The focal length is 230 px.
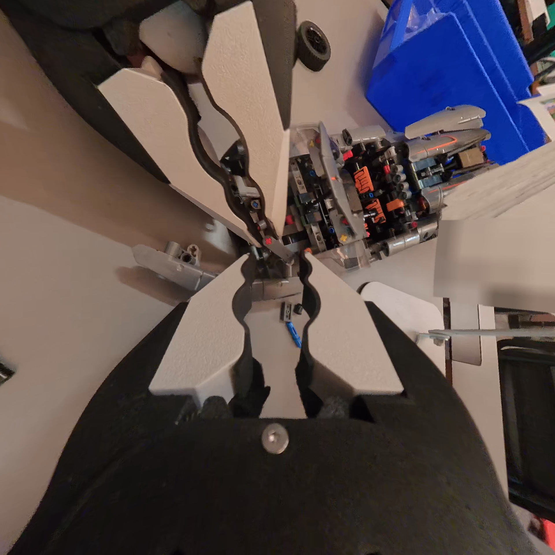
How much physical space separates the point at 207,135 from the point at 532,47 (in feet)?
3.018

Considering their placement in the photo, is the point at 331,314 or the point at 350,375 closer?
the point at 350,375

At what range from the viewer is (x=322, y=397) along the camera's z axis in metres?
0.076

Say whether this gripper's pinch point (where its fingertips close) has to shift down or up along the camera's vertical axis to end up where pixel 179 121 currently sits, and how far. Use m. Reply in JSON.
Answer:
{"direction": "up", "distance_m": 0.050}

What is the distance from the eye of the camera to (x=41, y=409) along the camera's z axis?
117 millimetres

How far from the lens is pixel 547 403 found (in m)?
0.801

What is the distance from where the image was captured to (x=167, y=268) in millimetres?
134

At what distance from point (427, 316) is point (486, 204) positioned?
0.619 feet

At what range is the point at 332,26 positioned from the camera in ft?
0.959

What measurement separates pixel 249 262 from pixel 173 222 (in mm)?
78

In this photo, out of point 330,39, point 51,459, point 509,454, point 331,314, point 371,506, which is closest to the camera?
point 371,506

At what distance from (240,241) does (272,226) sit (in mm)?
47

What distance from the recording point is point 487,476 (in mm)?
48

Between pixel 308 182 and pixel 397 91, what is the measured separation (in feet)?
0.761

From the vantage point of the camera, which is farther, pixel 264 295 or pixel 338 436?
pixel 264 295

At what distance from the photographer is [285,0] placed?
0.261 ft

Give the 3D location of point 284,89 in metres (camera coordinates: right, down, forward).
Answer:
(0.003, -0.077, 0.095)

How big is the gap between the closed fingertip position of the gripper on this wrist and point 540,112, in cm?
23.2

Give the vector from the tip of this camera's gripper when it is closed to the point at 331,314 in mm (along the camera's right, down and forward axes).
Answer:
(20, 29, -65)

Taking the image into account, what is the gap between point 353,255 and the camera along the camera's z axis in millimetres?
180

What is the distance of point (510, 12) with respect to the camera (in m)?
1.878

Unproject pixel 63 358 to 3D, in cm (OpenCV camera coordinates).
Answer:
(-11.4, 4.3, 12.4)

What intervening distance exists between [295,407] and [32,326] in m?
0.176

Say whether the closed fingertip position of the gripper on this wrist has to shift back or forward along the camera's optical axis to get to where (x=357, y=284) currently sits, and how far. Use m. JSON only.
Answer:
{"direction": "forward", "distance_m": 0.096}

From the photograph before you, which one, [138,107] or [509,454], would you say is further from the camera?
[509,454]

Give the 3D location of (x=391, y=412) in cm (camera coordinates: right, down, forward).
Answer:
(2.8, 3.4, 5.8)

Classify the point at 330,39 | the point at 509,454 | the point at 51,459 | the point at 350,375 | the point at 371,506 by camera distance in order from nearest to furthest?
the point at 371,506
the point at 350,375
the point at 51,459
the point at 330,39
the point at 509,454
